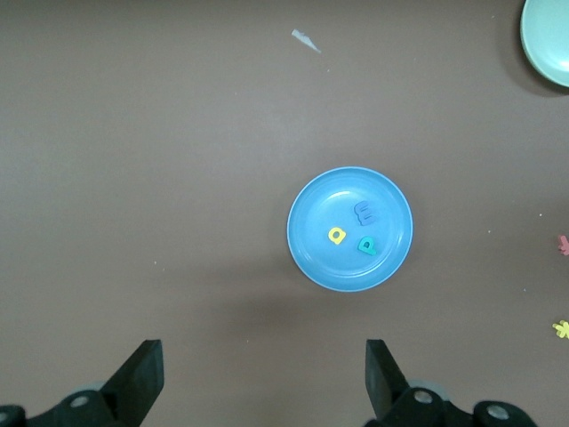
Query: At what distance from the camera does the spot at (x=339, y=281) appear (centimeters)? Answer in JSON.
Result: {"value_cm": 55.6}
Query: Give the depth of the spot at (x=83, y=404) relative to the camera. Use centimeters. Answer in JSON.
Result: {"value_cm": 10.1}
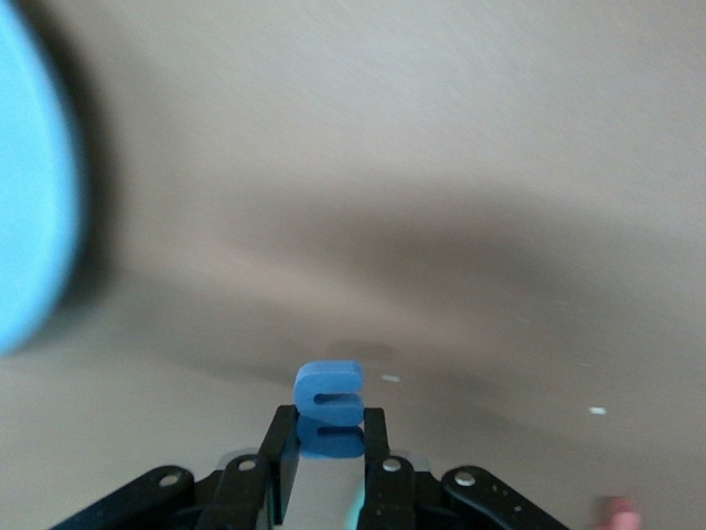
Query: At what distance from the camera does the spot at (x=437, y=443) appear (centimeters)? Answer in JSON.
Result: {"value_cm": 19.9}
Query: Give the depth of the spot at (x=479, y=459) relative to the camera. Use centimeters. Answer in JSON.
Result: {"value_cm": 19.9}
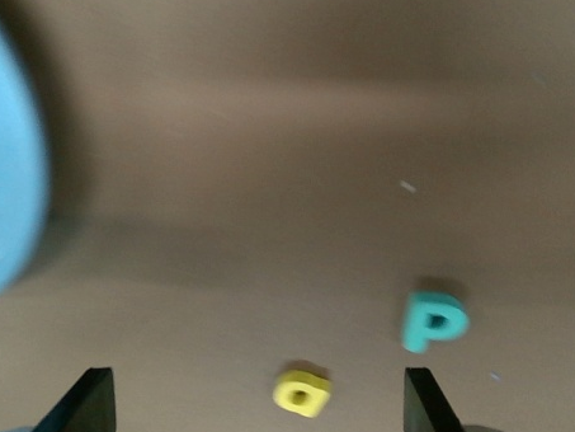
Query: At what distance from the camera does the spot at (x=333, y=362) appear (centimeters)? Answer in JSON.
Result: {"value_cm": 25.8}
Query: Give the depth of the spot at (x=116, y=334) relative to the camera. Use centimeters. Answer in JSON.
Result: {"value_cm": 26.1}
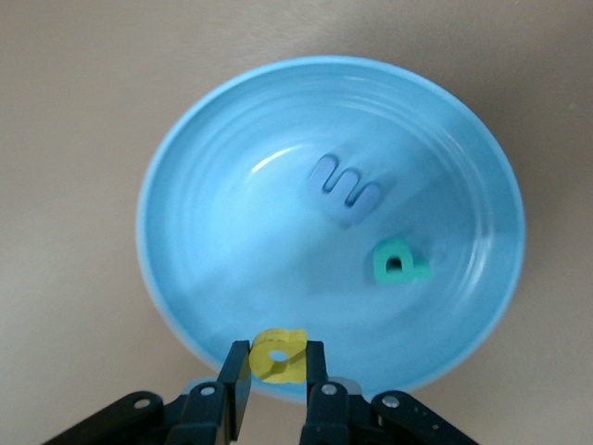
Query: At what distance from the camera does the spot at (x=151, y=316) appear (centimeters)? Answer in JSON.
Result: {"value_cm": 24.6}
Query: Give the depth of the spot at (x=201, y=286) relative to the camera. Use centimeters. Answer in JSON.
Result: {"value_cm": 21.6}
